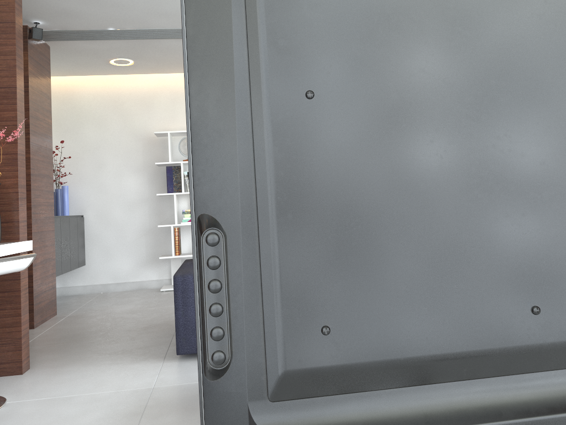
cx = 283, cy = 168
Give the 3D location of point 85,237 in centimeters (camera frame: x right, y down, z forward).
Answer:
(-232, 80, 574)

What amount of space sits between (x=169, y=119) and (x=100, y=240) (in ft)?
5.42

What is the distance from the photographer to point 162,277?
5.80m

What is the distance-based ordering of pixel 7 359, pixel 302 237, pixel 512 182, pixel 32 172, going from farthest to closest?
pixel 32 172 → pixel 7 359 → pixel 512 182 → pixel 302 237

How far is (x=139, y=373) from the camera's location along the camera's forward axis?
2705mm

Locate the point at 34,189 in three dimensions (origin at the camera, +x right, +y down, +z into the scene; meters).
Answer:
(-2.11, 0.18, 4.15)

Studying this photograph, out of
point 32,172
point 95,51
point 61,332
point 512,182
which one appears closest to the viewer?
point 512,182

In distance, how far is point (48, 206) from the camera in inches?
176

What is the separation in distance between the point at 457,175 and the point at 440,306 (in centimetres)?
12

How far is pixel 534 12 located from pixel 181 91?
5.79m

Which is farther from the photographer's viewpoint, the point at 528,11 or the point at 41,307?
the point at 41,307

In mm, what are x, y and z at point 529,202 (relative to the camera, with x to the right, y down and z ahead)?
(237, 33, 469)

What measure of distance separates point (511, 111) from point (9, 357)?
10.4 ft

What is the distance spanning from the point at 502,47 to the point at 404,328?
0.94ft

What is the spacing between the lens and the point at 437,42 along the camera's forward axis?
0.47 meters

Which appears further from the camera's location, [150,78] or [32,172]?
[150,78]

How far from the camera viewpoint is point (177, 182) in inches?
224

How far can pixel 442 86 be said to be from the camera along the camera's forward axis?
0.47 meters

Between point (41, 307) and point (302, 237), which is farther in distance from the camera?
point (41, 307)

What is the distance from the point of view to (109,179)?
5825mm

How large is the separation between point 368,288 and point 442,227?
9 centimetres

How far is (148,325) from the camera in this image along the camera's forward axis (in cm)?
387

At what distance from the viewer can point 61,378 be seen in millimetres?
2693
